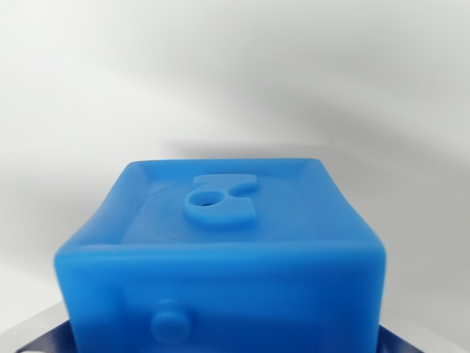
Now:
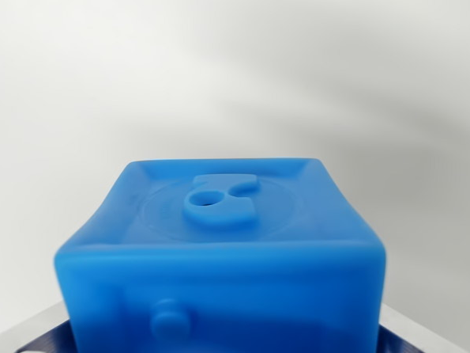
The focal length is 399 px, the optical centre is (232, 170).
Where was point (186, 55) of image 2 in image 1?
out of view
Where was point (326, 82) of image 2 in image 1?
out of view
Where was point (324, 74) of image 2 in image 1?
out of view
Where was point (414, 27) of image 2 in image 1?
out of view
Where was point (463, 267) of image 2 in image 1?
out of view
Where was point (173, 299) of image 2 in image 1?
moved
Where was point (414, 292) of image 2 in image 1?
out of view
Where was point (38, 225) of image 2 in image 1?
out of view
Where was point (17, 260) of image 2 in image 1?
out of view
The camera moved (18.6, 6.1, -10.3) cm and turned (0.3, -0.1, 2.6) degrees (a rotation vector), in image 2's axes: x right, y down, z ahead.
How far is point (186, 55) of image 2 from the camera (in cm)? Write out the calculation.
Same point in image 1: out of view, so can't triangulate
Estimated depth ~ 24.2 cm
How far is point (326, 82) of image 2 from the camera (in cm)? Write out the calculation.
Same point in image 1: out of view, so can't triangulate
Estimated depth ~ 24.7 cm
